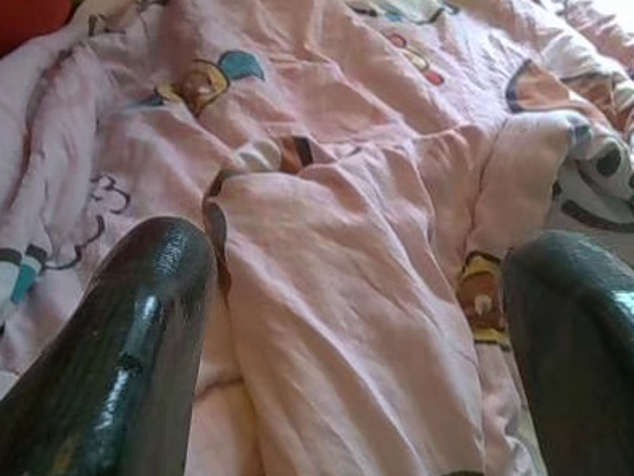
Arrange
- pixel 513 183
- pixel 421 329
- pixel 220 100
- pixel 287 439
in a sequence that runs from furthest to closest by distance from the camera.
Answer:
1. pixel 220 100
2. pixel 513 183
3. pixel 421 329
4. pixel 287 439

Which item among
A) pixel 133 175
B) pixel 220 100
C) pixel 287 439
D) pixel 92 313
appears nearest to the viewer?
pixel 92 313

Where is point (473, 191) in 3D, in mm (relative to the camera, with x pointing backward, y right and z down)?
(-412, 98, -30)

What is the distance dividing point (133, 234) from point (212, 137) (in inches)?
17.73

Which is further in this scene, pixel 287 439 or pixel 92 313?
pixel 287 439

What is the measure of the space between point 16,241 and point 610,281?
1.231 feet

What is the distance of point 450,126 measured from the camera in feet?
1.977

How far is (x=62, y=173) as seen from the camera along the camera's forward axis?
0.452 metres

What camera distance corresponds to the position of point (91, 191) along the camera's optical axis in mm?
469

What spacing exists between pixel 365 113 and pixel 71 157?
0.874ft

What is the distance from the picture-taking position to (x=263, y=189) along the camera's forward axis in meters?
0.388

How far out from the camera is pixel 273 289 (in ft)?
1.096

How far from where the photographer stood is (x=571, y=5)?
897mm

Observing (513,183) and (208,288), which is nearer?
(208,288)

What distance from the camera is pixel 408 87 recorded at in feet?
2.120

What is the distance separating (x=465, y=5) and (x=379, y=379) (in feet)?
2.370

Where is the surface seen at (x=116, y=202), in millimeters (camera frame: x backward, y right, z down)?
(-468, -146, -26)

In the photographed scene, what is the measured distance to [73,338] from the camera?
69 millimetres

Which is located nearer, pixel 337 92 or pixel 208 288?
pixel 208 288

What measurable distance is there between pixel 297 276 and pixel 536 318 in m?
0.254

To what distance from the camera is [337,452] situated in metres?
0.297

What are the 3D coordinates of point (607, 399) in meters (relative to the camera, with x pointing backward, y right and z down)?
(-0.070, 0.031, 0.017)

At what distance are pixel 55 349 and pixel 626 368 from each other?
6.0cm
